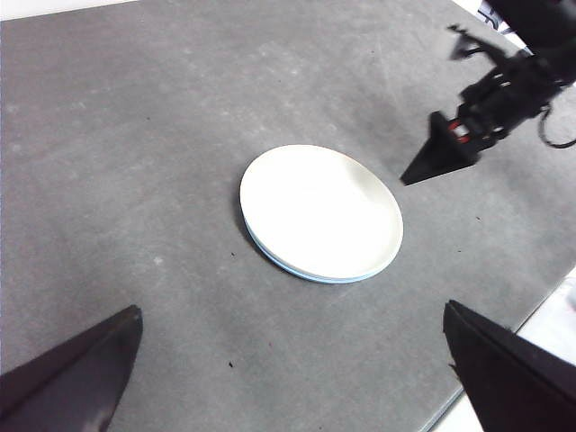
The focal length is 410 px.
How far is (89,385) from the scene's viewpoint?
0.316ft

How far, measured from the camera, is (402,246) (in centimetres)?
52.2

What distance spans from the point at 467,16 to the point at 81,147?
896 millimetres

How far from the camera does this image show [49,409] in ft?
0.272

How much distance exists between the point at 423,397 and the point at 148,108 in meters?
0.498

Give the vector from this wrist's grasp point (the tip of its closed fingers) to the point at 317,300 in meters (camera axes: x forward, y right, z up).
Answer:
(0.326, 0.024, -0.063)

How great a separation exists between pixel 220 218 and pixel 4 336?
236mm

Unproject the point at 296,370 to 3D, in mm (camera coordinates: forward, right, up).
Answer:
(400, 2, -151)

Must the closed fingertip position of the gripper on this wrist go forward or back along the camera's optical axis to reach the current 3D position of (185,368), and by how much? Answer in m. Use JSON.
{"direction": "forward", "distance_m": 0.258}

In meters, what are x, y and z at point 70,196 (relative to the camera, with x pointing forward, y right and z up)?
(0.465, -0.254, 0.022)

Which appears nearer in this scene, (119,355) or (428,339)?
(119,355)

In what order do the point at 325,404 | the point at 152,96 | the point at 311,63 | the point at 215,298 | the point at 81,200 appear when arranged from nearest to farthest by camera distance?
the point at 325,404 < the point at 215,298 < the point at 81,200 < the point at 152,96 < the point at 311,63

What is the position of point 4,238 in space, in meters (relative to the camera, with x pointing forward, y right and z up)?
(0.420, -0.298, -0.023)

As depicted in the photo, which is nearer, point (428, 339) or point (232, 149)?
point (428, 339)

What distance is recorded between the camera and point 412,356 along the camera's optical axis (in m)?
0.434

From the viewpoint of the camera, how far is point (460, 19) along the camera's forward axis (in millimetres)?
946

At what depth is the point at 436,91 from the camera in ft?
2.458

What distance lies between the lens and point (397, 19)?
882 mm

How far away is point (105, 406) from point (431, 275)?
454 millimetres

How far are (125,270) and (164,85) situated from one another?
31.2 centimetres

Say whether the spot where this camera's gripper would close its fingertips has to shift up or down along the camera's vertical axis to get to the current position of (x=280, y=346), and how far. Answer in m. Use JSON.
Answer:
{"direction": "down", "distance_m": 0.101}

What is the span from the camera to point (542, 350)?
8.8 cm

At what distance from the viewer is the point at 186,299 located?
0.421 metres

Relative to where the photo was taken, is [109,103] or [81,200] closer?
[81,200]

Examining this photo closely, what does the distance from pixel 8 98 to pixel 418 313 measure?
1.911 feet

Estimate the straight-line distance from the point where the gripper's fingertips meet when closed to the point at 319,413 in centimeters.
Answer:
30.1

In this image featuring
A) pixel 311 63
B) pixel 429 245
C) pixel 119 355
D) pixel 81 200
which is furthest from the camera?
pixel 311 63
